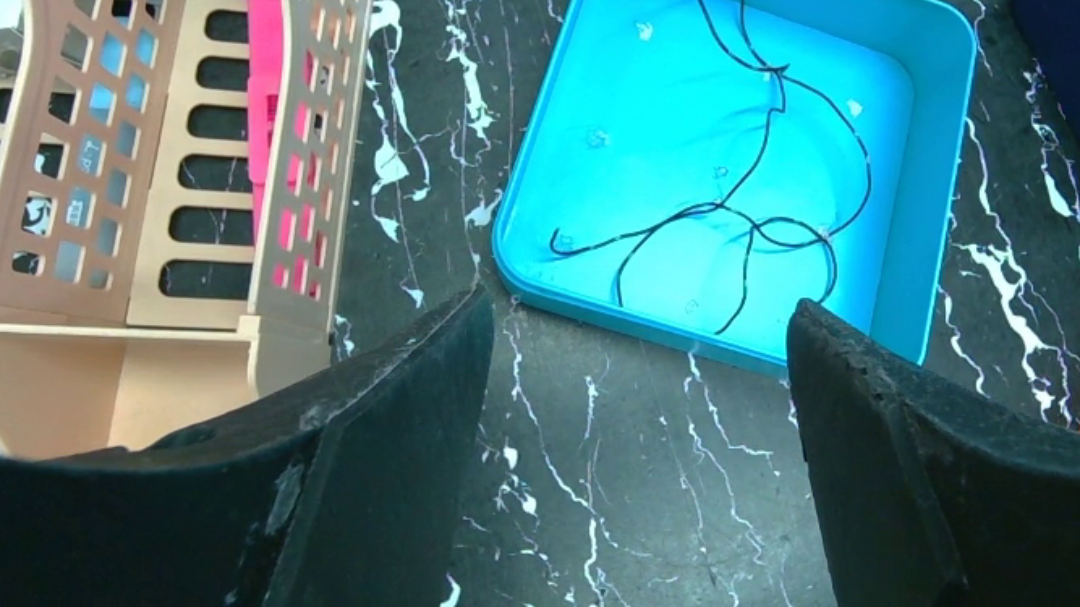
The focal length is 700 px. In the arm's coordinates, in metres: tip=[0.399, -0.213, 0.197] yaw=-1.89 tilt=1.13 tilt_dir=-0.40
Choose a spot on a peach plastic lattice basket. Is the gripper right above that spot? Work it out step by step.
Peach plastic lattice basket: at (110, 360)
Where the gripper would land: (570, 357)
Offset right in the image ~ -0.186 m
Offset up in the image ~ -0.006 m
Image right, in the arm's axes = (cos(yaw), sin(yaw)) = (cos(-1.89), sin(-1.89)) = (-0.314, -0.949)
Image up, in the arm's axes = (-sin(yaw), cos(yaw)) = (0.949, -0.314)
Move = offset right * image right + offset up * image up = -0.186 * (-0.314, -0.949) + (-0.006) * (0.949, -0.314) = (0.053, 0.178) m
Goal = tip + move = (0.399, -0.213) + (0.053, 0.178) = (0.452, -0.035) m
Length of the move = sqrt(0.053**2 + 0.178**2) = 0.186 m
Lined up (within 0.02 m)? 0.186 >= 0.02, so no
